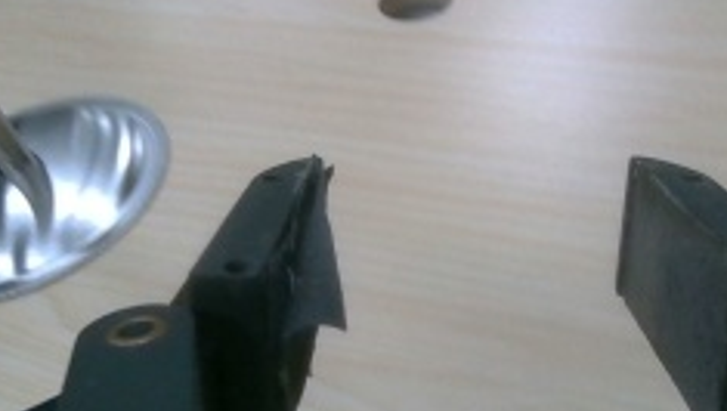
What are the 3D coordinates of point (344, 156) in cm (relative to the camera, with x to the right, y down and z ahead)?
(-0.9, -2.5, 34.2)

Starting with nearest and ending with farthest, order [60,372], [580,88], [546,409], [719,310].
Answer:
[719,310] < [546,409] < [60,372] < [580,88]

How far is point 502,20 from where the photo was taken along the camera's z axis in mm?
405

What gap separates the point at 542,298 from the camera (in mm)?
273

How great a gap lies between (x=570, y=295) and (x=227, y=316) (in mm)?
224

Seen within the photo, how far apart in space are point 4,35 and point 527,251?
15.98 inches

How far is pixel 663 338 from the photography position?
0.087 m

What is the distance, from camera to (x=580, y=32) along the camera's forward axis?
0.387 metres

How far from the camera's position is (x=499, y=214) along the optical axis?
0.304 metres

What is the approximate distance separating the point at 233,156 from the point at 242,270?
288 mm

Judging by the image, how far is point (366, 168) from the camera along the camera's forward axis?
332 millimetres

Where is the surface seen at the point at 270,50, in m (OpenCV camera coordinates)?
(-0.057, -0.096, 0.416)

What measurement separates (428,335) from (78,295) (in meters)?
0.158

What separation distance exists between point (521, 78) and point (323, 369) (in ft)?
0.634

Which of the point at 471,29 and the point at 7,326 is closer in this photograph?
the point at 7,326

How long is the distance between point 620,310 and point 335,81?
0.203m

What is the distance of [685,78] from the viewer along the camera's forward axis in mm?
344

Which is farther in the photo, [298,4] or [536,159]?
[298,4]

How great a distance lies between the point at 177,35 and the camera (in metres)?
0.447

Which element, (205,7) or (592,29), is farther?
(205,7)

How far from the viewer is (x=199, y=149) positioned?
0.364 m

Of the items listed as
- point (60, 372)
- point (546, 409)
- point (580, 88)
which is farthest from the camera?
point (580, 88)

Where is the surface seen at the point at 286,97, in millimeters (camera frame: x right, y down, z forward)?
(-43, -62, 382)
